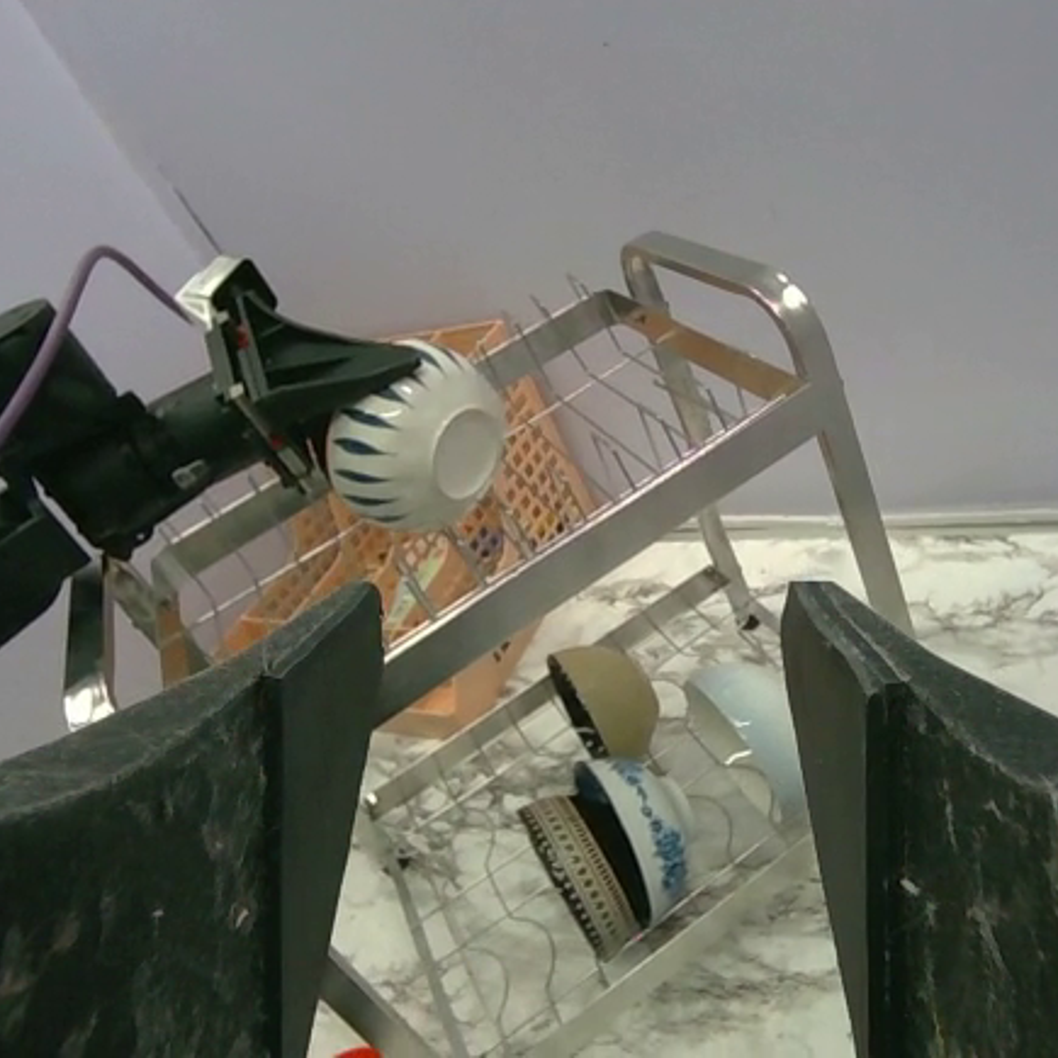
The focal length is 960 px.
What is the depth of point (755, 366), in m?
0.538
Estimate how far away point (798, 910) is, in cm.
66.3
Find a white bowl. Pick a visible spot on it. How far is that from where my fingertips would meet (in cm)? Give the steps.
Where the fingertips would meet: pixel (583, 596), depth ≈ 14.9 cm
White bowl: pixel (414, 456), depth ≈ 49.2 cm
Ahead = object depth − fingertip depth = 49.2 − 14.9 = 34.3 cm
Right of the fingertips ≈ -10.2 cm
Down from the fingertips ≈ -3.0 cm
Distance = √(ahead² + right² + down²) = √(34.3² + (-10.2)² + (-3.0)²) = 35.9 cm
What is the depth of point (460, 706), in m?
0.914
